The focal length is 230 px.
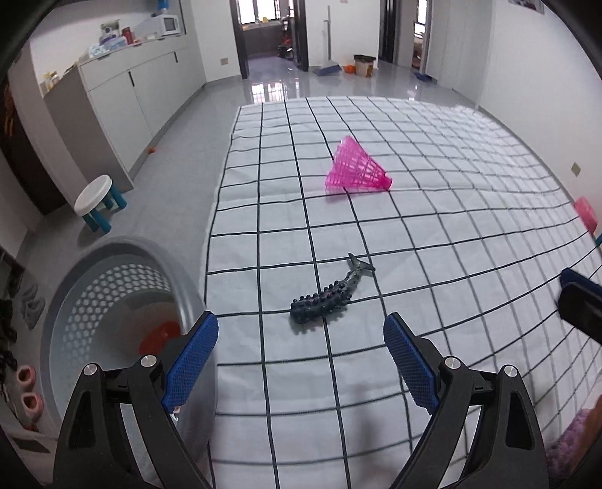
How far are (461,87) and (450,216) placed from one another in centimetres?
346.0

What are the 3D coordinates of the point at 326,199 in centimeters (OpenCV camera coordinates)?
(2.5, -5.4, 23.4)

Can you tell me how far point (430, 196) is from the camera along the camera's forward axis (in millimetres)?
233

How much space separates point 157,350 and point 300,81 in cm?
259.5

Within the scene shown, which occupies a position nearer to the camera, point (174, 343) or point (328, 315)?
point (174, 343)

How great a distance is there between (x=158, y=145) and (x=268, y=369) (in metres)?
1.770

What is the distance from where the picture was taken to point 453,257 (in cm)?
18.7

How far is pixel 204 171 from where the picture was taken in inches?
40.98

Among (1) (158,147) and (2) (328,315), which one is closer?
(2) (328,315)

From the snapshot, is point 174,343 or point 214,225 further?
point 214,225

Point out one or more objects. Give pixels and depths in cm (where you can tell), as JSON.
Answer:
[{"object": "dustpan", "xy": [329, 70], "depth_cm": 201.9}, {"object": "pink plastic shuttlecock", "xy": [358, 169], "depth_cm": 22.0}, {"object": "dark knobbly fish-shaped toy", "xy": [327, 297], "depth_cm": 16.2}, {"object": "white checked cloth", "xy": [414, 233], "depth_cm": 20.5}, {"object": "grey perforated basket", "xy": [94, 301]}, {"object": "bin", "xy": [364, 65], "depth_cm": 189.3}]

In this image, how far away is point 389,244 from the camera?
19.9cm

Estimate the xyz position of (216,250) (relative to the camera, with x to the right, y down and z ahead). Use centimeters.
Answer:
(-7.8, -0.1, 20.1)

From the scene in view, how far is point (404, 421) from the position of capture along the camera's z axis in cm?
11.6

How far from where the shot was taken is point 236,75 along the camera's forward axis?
2.174m

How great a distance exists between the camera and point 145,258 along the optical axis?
0.193 metres

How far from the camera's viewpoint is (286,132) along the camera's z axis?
0.324 metres

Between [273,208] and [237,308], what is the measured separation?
108 millimetres
